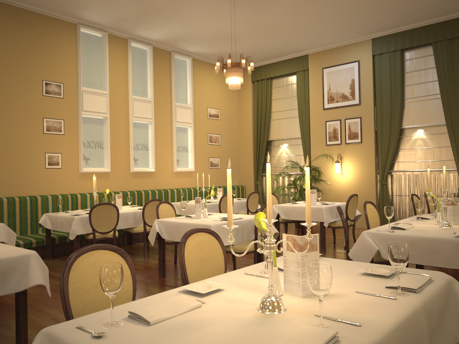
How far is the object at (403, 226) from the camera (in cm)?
388.6
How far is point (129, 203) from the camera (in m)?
6.779
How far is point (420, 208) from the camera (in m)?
4.454
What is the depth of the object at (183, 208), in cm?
532.2
